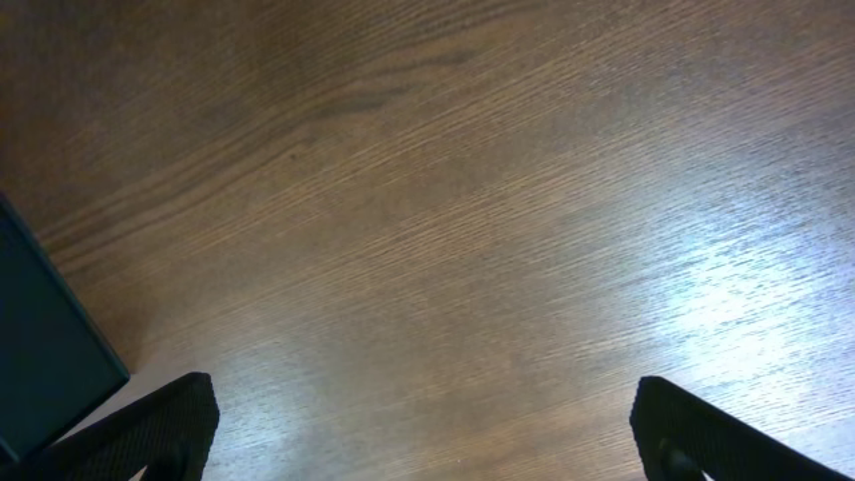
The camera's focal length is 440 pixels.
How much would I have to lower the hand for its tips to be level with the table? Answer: About 166 millimeters
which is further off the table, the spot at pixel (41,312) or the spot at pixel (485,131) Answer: The spot at pixel (41,312)
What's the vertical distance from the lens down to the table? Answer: About 243 millimeters
